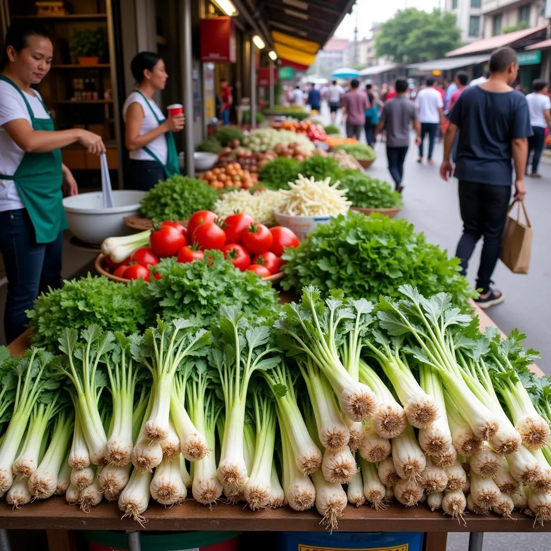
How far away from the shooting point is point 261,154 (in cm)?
751

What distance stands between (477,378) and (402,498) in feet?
1.27

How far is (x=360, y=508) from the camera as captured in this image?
4.77 feet

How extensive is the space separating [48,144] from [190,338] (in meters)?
1.82

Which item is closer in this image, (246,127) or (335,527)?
(335,527)

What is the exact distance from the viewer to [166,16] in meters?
8.39

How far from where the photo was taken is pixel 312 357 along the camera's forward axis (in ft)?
5.06

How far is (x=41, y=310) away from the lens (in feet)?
6.89

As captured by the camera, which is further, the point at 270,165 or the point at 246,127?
the point at 246,127

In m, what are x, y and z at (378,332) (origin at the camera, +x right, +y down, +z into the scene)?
(0.30, 0.16, 1.62)

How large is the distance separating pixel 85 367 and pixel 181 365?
0.27 meters

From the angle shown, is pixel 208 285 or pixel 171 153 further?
pixel 171 153

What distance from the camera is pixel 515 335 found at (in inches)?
67.4

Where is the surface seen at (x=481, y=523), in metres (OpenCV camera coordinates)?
(0.52, 0.63, 1.43)

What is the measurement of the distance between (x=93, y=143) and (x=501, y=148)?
137 inches

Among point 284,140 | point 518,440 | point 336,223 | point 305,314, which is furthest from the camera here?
point 284,140

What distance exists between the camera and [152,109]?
14.7ft

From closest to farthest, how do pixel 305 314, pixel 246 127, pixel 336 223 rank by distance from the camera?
pixel 305 314 → pixel 336 223 → pixel 246 127

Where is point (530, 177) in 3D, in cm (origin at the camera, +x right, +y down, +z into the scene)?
(602, -232, 1337)

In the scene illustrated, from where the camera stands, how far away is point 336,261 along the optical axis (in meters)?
2.54

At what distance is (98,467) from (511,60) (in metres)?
4.68

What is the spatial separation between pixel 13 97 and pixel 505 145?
3930mm

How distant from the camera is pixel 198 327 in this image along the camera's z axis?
1770 mm
